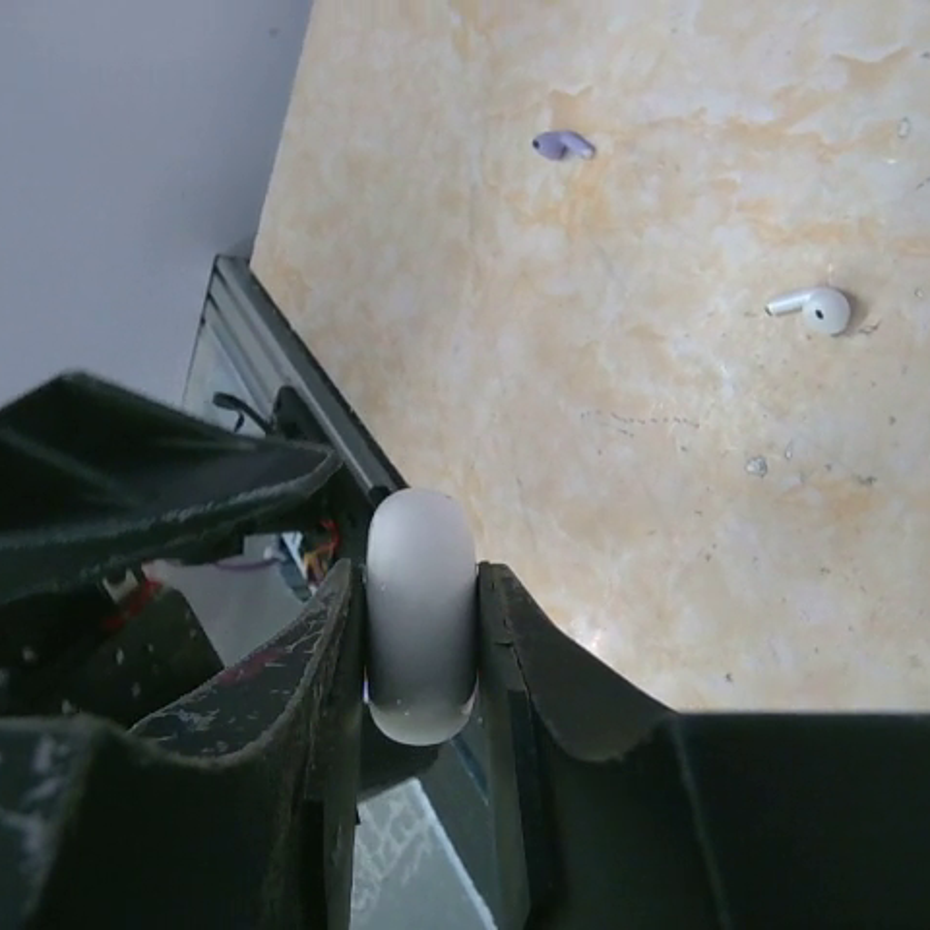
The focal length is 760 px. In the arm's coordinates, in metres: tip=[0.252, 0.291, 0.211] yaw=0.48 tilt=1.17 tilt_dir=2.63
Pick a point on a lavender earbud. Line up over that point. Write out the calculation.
Lavender earbud: at (557, 144)
Spot straight below the gripper: (870, 530)
Gap right in the picture ≈ -0.145 m
Gap up in the picture ≈ 0.185 m
Picture right, in the arm's axes = (cos(yaw), sin(yaw)) = (cos(0.48), sin(0.48)) = (0.887, 0.462)
Picture up, in the arm's axes = (-sin(yaw), cos(yaw)) = (-0.462, 0.887)
Move = gap right * picture right + gap up * picture up = -0.145 * (0.887, 0.462) + 0.185 * (-0.462, 0.887) = (-0.214, 0.097) m
New position = tip + move = (0.252, 0.291) + (-0.214, 0.097) = (0.038, 0.388) m
Length of the move = sqrt((-0.214)^2 + 0.097^2) = 0.235 m
Already lined up (within 0.02 m)? 0.235 >= 0.02, so no
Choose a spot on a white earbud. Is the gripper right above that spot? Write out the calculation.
White earbud: at (824, 309)
Spot straight below the gripper: (870, 530)
Gap right in the picture ≈ -0.010 m
Gap up in the picture ≈ 0.080 m
Picture right, in the arm's axes = (cos(yaw), sin(yaw)) = (cos(0.48), sin(0.48)) = (0.887, 0.462)
Picture up, in the arm's axes = (-sin(yaw), cos(yaw)) = (-0.462, 0.887)
Move = gap right * picture right + gap up * picture up = -0.010 * (0.887, 0.462) + 0.080 * (-0.462, 0.887) = (-0.046, 0.066) m
New position = tip + move = (0.252, 0.291) + (-0.046, 0.066) = (0.206, 0.357) m
Length of the move = sqrt((-0.046)^2 + 0.066^2) = 0.080 m
Lined up (within 0.02 m)? 0.080 >= 0.02, so no
